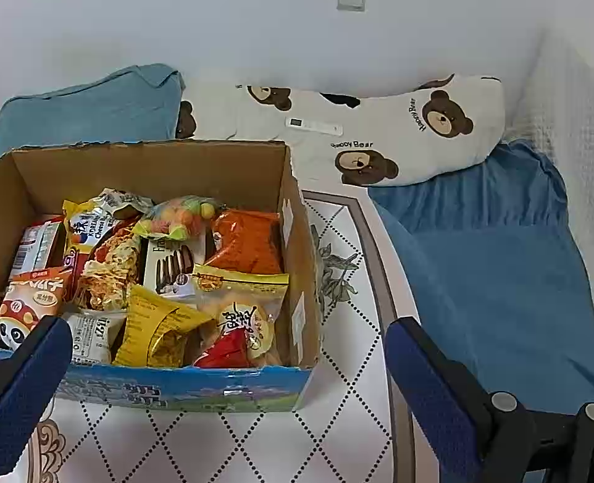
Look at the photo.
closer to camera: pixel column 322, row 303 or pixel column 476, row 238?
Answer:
pixel column 322, row 303
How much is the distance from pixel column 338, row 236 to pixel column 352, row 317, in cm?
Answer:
10.6 centimetres
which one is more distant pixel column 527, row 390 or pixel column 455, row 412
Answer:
pixel column 527, row 390
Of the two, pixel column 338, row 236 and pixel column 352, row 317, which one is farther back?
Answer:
pixel column 338, row 236
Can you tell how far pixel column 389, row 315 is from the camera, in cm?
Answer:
35.1 centimetres
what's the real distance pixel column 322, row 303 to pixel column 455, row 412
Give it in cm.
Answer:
28.5 centimetres
